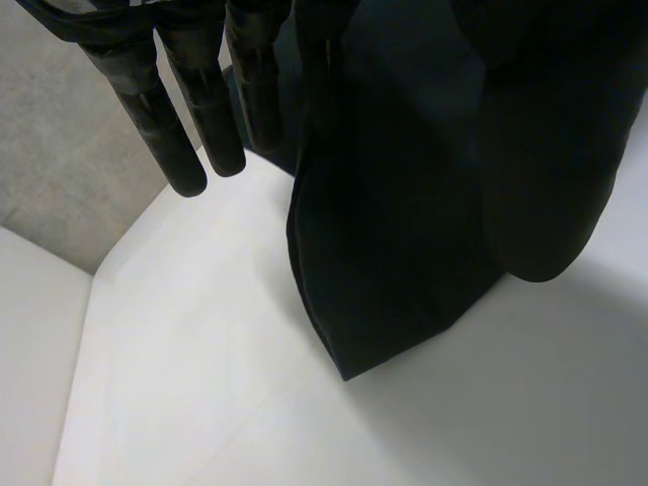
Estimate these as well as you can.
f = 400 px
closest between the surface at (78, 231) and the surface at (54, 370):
The surface at (54, 370).
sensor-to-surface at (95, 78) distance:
561 mm.
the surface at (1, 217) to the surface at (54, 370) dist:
297 mm.
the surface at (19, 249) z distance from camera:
550 mm.
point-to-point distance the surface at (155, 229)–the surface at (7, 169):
236 mm.
